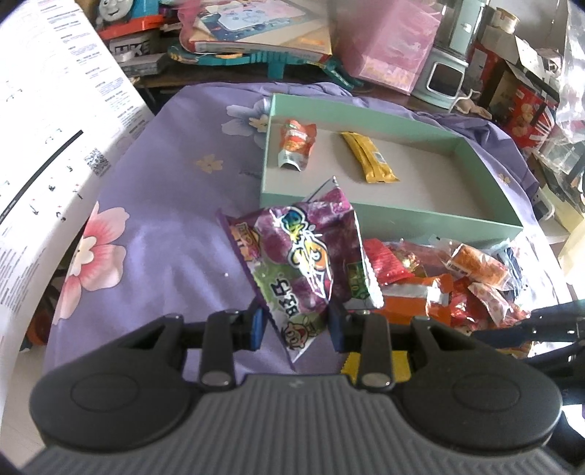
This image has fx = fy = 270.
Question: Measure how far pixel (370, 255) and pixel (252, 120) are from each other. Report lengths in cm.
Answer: 31.9

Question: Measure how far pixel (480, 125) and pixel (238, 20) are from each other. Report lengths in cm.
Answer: 65.3

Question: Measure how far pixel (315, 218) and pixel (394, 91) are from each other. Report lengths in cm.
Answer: 70.5

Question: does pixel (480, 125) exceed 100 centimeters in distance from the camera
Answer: No.

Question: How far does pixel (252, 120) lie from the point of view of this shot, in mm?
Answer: 438

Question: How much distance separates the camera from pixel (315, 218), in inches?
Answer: 5.8

